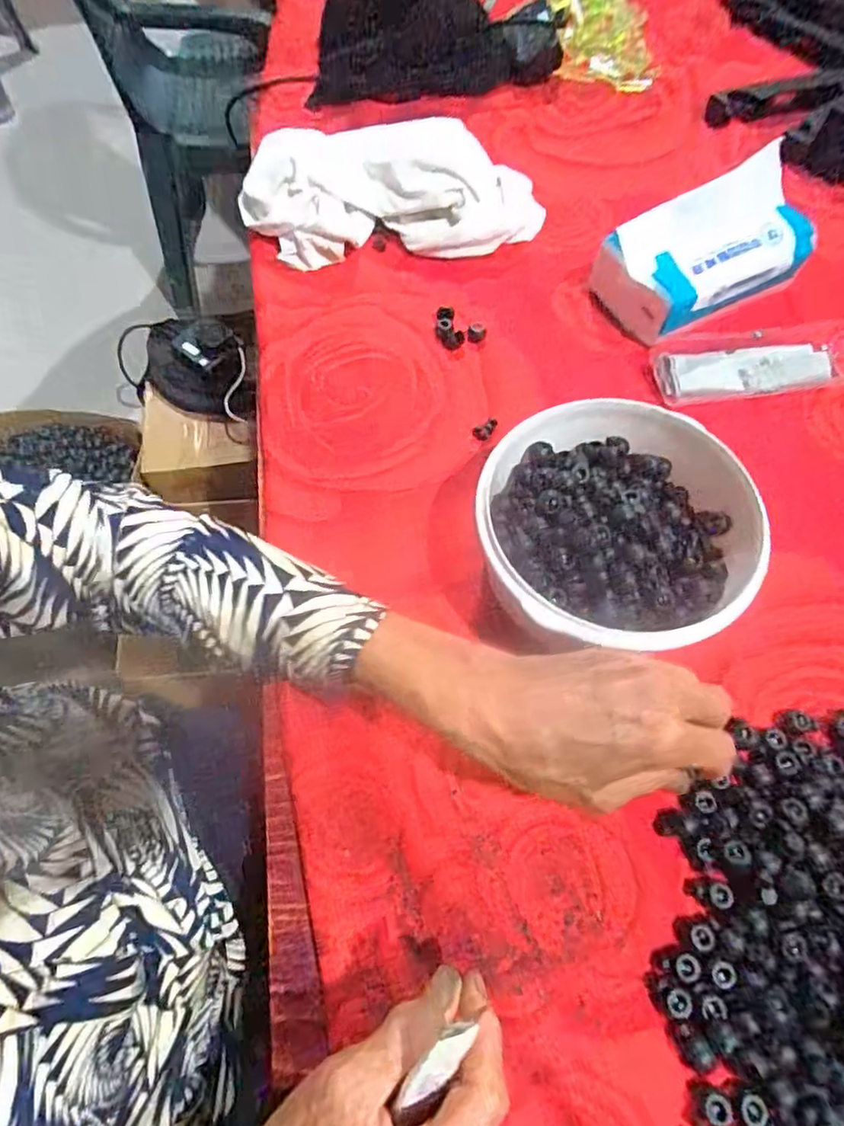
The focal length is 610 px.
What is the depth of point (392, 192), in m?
0.510
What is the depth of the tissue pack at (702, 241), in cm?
49.7
